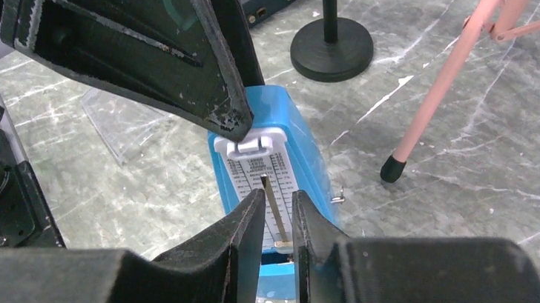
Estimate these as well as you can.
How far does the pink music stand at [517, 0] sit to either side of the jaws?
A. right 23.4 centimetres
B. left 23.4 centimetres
A

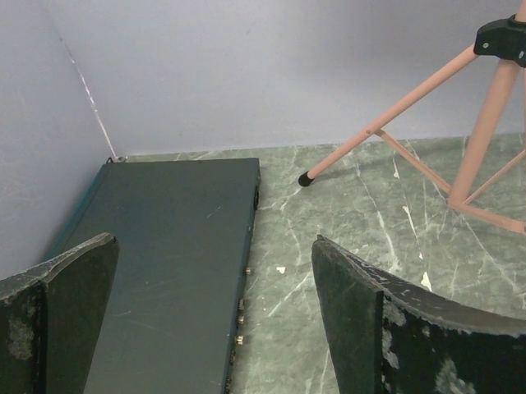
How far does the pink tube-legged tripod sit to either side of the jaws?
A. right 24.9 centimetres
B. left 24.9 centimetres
A

